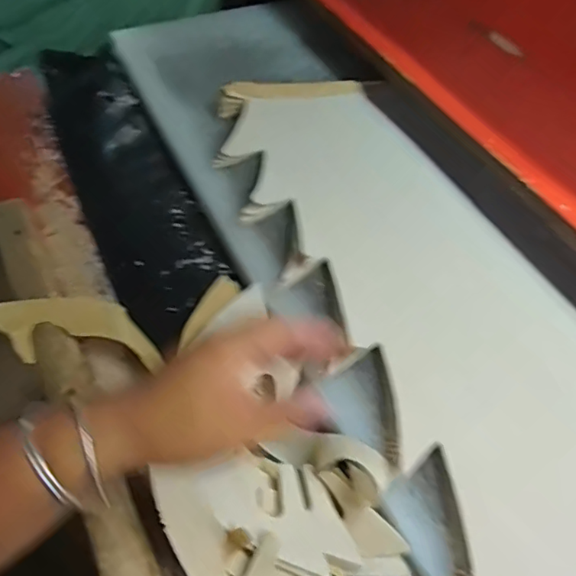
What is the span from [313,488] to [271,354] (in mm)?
205

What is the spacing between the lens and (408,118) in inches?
28.87

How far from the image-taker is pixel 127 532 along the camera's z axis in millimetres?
402

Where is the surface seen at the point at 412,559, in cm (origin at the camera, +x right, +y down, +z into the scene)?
(9.7, 21.5, 45.9)

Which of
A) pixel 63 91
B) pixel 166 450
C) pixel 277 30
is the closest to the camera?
pixel 166 450

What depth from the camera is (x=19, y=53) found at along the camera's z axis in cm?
92.5

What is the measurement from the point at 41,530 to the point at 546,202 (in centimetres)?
52.9

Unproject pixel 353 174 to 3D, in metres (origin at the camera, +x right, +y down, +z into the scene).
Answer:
(0.084, -0.149, 0.709)

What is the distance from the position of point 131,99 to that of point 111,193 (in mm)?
200

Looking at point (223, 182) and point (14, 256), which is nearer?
point (14, 256)

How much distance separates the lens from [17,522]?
30.3 cm

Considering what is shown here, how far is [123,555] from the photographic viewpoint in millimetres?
391

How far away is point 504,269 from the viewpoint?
2.300 feet

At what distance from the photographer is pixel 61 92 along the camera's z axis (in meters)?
0.74

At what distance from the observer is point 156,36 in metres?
0.83

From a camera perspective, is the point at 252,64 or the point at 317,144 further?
the point at 252,64

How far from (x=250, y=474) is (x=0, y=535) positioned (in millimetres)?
202

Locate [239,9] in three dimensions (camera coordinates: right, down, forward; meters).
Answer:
(-0.079, -0.453, 0.850)

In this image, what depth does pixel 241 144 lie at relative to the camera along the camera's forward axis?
25.71 inches

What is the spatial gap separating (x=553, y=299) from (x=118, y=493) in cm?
53.7

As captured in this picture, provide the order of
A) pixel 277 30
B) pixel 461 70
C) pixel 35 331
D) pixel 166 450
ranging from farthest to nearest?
pixel 277 30 → pixel 461 70 → pixel 35 331 → pixel 166 450

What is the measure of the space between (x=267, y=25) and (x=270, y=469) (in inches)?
26.20

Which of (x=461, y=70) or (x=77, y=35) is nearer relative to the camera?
(x=461, y=70)
